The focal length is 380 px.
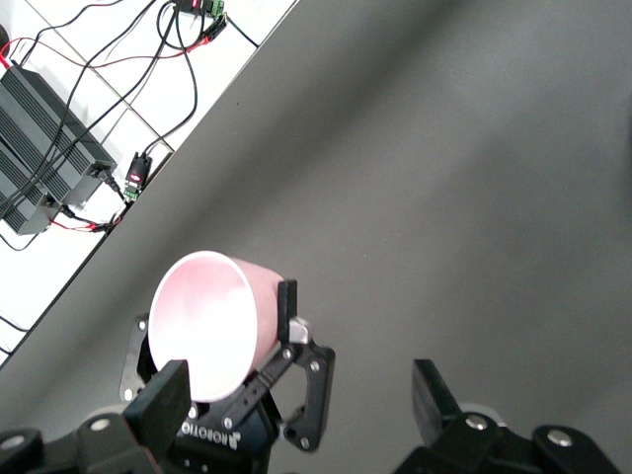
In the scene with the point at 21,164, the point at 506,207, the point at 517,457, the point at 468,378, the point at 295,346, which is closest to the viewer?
the point at 517,457

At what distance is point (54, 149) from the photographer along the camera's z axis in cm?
67.7

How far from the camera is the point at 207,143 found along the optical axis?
26.46 inches

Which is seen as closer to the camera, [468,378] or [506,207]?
[506,207]

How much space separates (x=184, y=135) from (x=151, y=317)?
531mm

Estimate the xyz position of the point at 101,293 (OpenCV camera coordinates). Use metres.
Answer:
(-0.432, 0.110, 0.753)

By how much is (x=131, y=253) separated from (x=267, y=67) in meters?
0.425

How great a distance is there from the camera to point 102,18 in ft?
2.268

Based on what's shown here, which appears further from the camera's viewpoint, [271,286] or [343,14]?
[343,14]

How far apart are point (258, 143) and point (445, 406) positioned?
0.595 m

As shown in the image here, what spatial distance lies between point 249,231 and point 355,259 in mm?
194

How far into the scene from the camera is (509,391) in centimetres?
61.2

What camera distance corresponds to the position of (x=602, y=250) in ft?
1.839

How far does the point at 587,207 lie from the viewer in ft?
1.834

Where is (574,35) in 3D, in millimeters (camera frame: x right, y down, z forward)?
(362, -289, 538)

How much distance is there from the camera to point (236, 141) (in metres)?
0.660

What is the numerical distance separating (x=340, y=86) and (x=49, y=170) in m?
0.539

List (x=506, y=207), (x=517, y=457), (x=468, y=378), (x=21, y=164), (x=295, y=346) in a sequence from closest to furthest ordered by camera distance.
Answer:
(x=517, y=457), (x=295, y=346), (x=506, y=207), (x=468, y=378), (x=21, y=164)

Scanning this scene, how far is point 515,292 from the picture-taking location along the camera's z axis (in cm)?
59.3

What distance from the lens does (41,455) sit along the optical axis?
0.329 ft

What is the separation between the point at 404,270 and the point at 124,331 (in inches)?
21.83

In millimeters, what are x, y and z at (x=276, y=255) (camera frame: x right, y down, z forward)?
(-75, 29, 670)

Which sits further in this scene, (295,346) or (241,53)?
(241,53)
